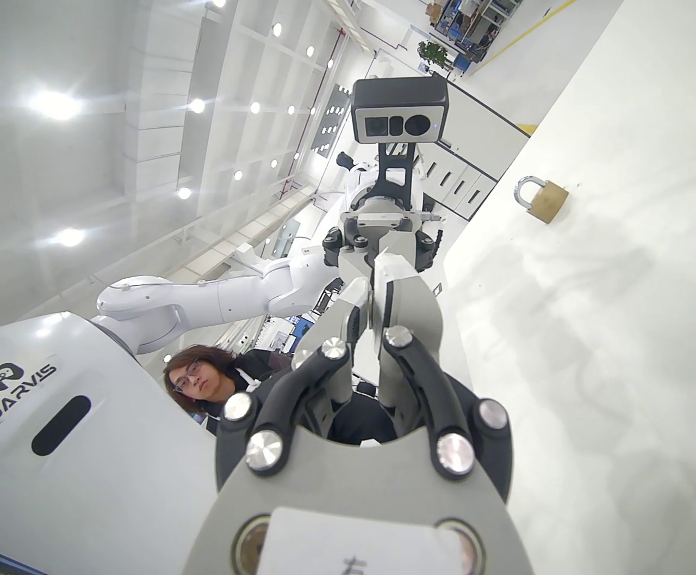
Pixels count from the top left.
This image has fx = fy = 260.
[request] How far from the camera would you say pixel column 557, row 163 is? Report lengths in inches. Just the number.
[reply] 14.2
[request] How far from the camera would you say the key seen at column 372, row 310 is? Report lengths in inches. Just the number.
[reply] 4.6
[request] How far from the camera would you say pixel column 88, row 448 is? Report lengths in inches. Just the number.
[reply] 10.0
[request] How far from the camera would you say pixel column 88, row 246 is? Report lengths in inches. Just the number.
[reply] 119.7
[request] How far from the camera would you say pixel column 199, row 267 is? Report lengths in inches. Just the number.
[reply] 188.1
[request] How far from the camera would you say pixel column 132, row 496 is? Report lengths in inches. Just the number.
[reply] 10.3
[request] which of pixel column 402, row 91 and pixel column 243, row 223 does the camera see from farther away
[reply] pixel column 243, row 223
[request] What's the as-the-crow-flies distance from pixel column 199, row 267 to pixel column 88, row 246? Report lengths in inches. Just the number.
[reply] 71.6
